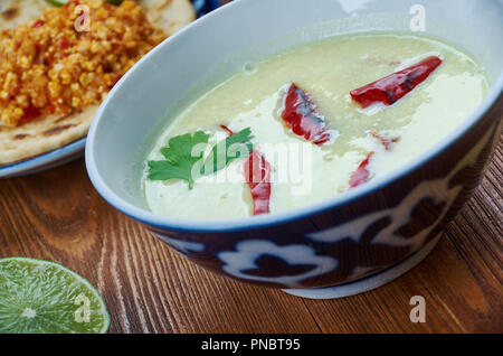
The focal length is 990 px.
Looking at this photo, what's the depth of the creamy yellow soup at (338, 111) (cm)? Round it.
37 centimeters.
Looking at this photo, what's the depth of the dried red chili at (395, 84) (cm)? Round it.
37 centimeters.
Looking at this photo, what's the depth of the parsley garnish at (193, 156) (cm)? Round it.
37 centimeters.
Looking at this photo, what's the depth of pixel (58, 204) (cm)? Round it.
45 centimeters.
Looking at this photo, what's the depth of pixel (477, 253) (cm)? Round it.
35 centimeters.
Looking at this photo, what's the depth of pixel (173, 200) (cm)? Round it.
36 centimeters.
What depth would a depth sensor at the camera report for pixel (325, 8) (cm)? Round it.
41 centimeters.
